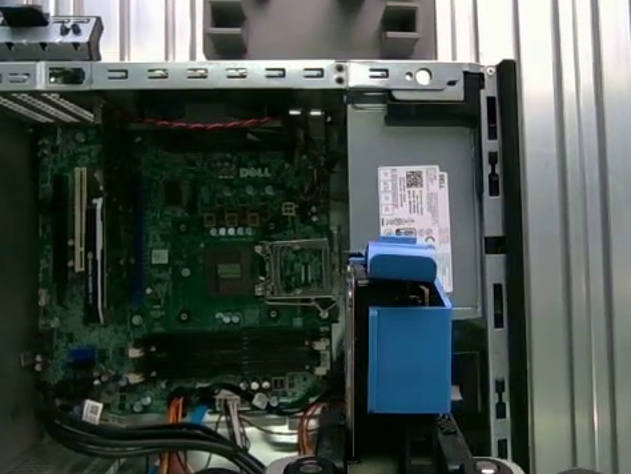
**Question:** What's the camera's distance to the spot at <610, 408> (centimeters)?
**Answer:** around 47.1 centimeters

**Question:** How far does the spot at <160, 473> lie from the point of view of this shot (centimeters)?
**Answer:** around 39.7 centimeters

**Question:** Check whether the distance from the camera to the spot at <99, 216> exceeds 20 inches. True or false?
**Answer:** false

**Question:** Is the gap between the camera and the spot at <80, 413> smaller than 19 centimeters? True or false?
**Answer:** false

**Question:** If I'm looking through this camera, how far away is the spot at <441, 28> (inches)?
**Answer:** around 18.6 inches

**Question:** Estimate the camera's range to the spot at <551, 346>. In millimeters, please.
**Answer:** around 471 millimeters

